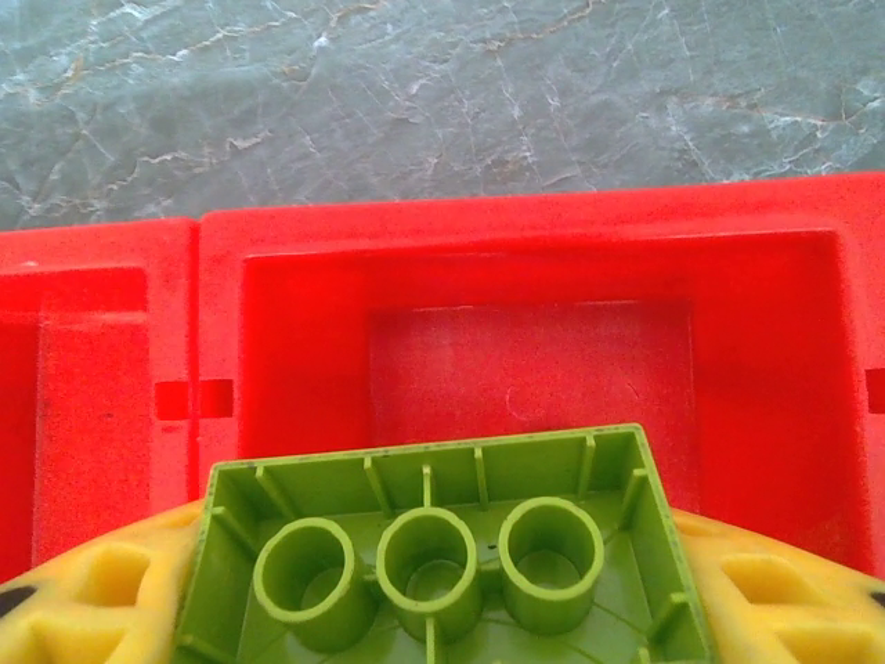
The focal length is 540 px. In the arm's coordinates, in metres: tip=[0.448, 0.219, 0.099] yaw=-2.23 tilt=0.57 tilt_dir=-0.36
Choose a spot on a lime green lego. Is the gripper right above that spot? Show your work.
Lime green lego: at (512, 549)
Spot straight below the gripper: (450, 531)
Offset right in the picture ~ 0.012 m
Offset up in the picture ~ 0.003 m
Picture right, in the arm's axes = (cos(yaw), sin(yaw)) = (cos(-2.23), sin(-2.23)) = (-0.612, -0.790)
Picture up, in the arm's axes = (-sin(yaw), cos(yaw)) = (0.790, -0.612)
Move = offset right * picture right + offset up * picture up = 0.012 * (-0.612, -0.790) + 0.003 * (0.790, -0.612) = (-0.005, -0.011) m
New position = tip + move = (0.448, 0.219) + (-0.005, -0.011) = (0.443, 0.208) m
Distance to move = sqrt((-0.005)**2 + (-0.011)**2) = 0.012 m
Lined up (within 0.02 m)? 0.012 < 0.02, so yes
